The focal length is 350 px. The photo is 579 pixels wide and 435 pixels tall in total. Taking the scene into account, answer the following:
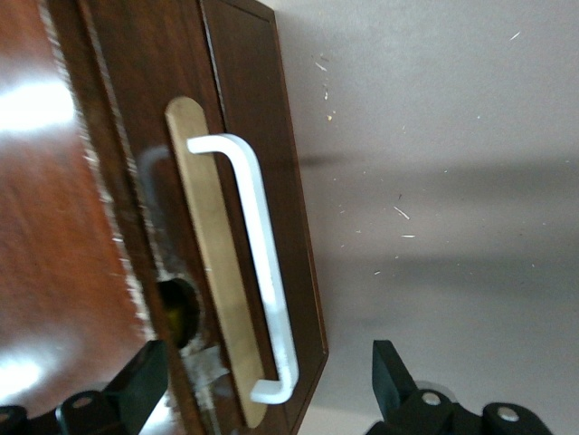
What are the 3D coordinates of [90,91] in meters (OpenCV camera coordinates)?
(-0.078, -0.050, 0.134)

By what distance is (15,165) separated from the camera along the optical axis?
0.156m

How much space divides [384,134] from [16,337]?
11.49 inches

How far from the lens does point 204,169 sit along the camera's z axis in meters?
0.188

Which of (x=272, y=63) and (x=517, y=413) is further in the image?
(x=272, y=63)

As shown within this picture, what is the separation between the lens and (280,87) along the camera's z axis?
29.8cm

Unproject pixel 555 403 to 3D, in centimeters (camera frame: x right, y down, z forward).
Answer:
(24.0, 16.6, 31.8)

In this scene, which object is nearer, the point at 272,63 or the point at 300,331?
the point at 272,63

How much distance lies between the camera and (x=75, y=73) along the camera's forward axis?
5.10 inches

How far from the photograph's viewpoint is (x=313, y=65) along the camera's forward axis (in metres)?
0.296

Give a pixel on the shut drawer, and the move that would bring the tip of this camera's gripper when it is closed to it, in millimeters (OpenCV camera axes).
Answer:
(244,109), offset (-22, -138, 73)

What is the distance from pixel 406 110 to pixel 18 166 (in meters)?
0.258

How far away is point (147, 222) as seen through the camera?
0.156 meters

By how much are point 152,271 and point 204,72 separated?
11.4 centimetres

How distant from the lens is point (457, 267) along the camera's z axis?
0.310m

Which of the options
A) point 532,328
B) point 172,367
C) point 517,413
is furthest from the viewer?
point 532,328

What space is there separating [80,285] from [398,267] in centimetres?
25.9

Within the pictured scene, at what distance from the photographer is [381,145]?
29.9 centimetres
